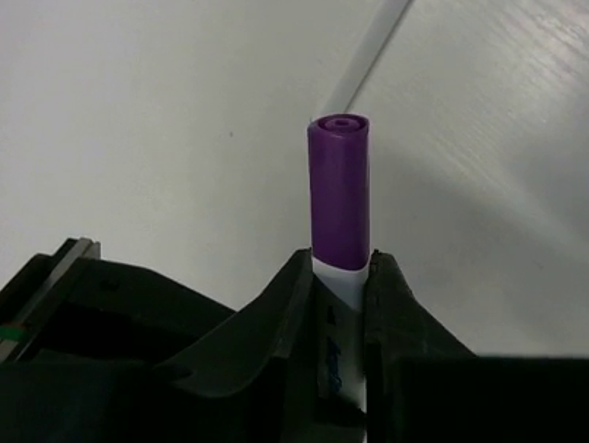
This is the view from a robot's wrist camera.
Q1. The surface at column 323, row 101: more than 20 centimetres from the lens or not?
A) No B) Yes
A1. B

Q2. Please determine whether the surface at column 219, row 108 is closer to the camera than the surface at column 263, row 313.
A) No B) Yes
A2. A

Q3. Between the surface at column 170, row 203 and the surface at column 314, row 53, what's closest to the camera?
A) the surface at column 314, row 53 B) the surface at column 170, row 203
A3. A

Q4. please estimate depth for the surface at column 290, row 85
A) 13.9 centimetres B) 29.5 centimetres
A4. B

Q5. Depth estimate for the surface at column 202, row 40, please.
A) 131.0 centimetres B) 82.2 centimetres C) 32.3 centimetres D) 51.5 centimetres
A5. C

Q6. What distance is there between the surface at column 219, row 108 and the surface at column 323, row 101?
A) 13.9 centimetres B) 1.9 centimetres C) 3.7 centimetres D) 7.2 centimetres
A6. D

